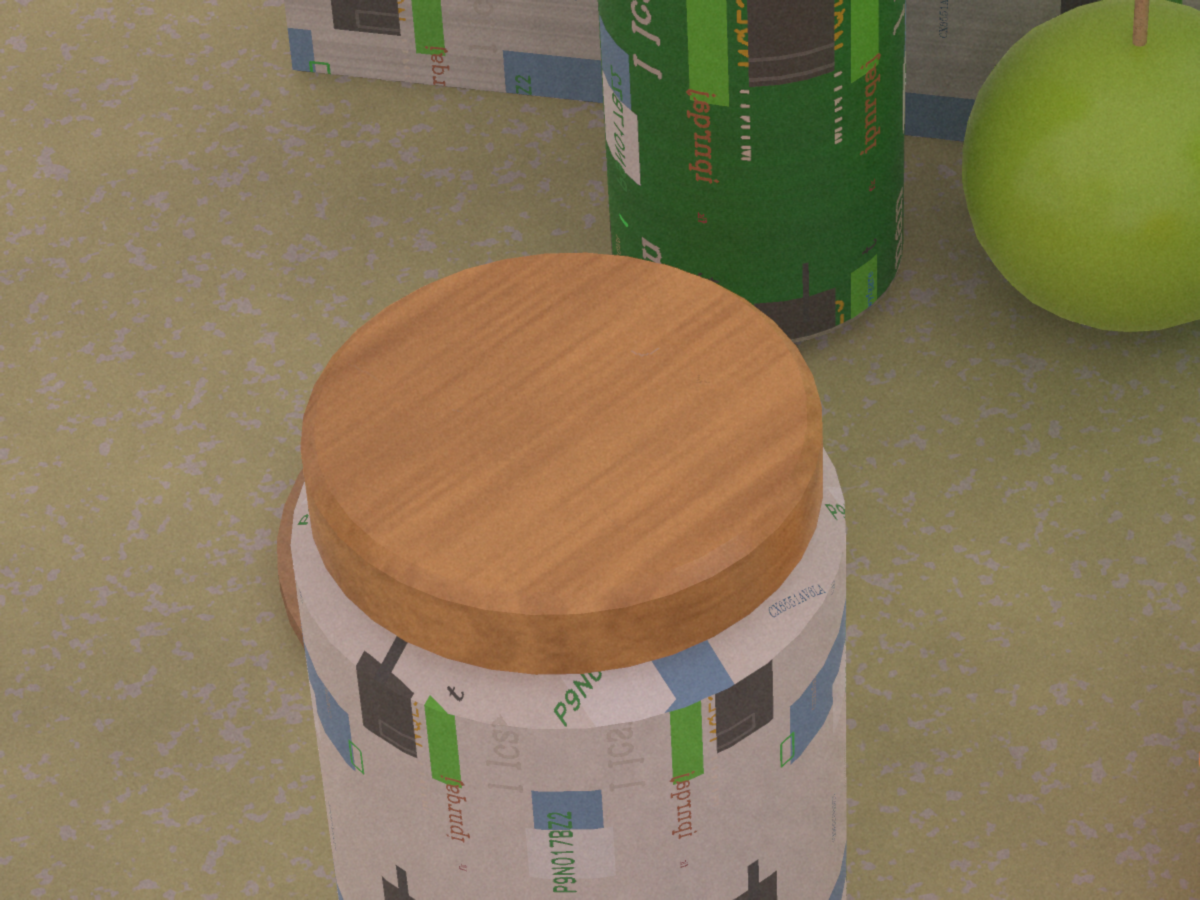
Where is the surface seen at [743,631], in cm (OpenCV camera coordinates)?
(1.9, 2.3, 52.7)

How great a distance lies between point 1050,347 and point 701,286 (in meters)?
0.187

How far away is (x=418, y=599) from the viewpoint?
0.516 meters

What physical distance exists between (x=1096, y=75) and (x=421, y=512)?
21.7 cm

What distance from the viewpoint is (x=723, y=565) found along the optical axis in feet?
1.690

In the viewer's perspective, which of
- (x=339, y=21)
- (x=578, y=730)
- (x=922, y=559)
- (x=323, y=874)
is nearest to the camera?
(x=578, y=730)

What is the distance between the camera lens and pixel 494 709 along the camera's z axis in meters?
0.522

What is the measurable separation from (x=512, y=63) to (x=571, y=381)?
24.8 centimetres

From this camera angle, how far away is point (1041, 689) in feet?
2.188

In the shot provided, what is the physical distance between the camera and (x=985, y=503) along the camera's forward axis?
69.8 cm

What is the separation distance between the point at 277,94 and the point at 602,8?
111mm

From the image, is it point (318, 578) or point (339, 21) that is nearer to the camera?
point (318, 578)

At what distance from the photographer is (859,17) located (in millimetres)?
681

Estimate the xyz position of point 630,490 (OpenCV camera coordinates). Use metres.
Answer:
(0.004, 0.005, 0.523)

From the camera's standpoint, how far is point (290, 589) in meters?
0.685

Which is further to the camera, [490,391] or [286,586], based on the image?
[286,586]

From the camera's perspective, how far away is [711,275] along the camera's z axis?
714mm

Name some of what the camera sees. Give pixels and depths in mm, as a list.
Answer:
- jar (575, 594): 511 mm
